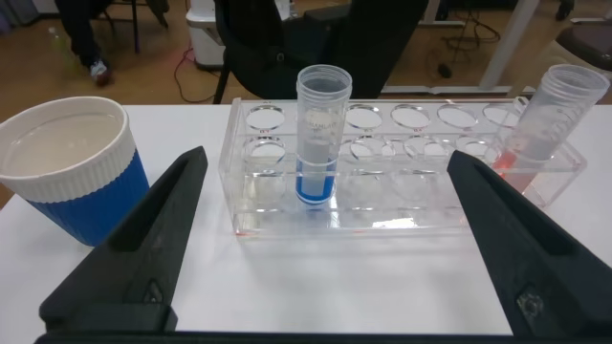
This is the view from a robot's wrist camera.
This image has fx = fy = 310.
How wide does the hand have to open to take the blue tube @ (320, 134)?
Close to 2.6 centimetres.
Can you tell how far the red tube @ (554, 120) is from the camera?
Estimated at 18.0 centimetres.
